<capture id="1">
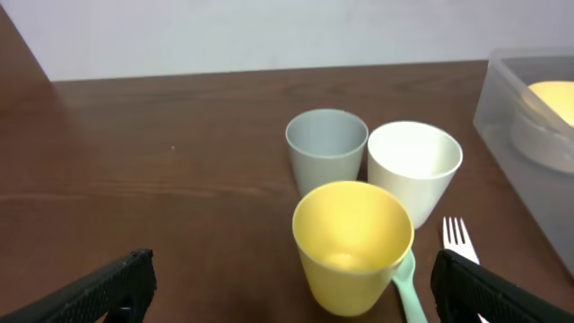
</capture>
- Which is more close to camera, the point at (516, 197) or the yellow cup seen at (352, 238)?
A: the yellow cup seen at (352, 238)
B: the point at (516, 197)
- A
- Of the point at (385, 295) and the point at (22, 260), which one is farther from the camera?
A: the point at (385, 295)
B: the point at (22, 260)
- B
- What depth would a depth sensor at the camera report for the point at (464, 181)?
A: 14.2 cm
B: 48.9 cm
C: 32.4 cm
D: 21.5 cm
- C
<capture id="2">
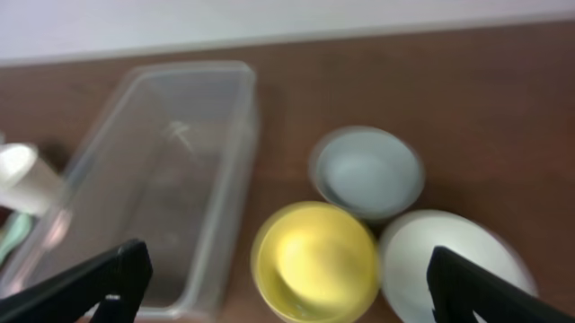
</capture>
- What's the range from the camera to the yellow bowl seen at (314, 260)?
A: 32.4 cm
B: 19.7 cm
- A
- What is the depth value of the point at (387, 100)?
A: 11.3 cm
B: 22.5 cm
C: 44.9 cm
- C
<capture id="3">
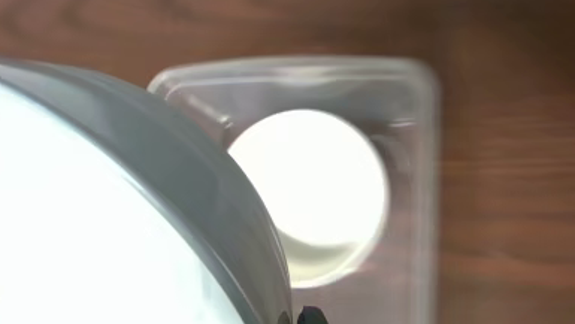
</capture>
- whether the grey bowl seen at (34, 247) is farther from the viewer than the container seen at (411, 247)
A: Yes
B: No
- B
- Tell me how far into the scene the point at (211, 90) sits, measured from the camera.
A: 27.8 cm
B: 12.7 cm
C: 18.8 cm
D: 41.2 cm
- D
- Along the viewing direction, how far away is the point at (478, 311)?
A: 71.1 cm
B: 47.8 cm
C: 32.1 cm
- C
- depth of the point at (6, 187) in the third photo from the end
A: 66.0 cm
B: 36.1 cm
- B
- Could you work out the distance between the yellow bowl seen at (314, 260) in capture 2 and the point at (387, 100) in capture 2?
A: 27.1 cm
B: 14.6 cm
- A
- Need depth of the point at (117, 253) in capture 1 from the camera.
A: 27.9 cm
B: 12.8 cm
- A
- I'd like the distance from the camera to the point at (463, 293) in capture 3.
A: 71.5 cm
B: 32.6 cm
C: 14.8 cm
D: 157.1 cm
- B
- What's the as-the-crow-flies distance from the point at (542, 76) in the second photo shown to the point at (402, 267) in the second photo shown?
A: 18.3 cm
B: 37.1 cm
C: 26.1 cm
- B
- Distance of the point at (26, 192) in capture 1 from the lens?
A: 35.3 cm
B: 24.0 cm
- A
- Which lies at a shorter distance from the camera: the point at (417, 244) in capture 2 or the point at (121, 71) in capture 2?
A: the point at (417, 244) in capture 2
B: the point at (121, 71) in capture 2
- A
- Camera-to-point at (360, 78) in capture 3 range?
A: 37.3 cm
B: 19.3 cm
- A
